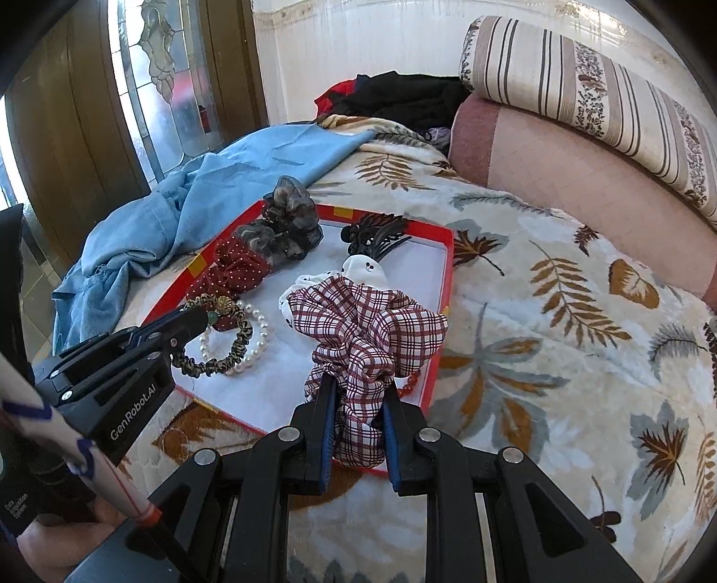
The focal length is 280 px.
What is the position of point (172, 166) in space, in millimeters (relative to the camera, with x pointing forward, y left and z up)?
(762, 680, 538)

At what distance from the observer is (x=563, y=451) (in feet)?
0.507

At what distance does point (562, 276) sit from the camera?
278 mm

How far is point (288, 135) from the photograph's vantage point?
0.563 m

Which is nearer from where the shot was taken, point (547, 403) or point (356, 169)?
point (547, 403)

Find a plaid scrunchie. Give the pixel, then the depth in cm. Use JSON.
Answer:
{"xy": [372, 323], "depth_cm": 11.5}

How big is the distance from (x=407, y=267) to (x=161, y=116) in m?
1.028

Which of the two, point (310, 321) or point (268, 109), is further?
point (268, 109)

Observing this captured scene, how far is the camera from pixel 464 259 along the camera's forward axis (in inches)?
11.90

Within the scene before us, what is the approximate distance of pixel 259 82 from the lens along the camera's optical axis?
2.668 ft

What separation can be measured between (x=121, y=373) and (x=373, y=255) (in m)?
0.231

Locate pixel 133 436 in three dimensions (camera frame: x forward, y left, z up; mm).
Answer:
(70, 83, -47)

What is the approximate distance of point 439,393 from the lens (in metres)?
0.201

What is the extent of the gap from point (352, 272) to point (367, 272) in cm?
1.2

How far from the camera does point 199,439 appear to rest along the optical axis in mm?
172

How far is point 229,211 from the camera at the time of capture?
0.371 metres

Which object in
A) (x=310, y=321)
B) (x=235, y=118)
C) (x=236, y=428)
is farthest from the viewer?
(x=235, y=118)

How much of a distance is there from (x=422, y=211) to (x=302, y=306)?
309mm
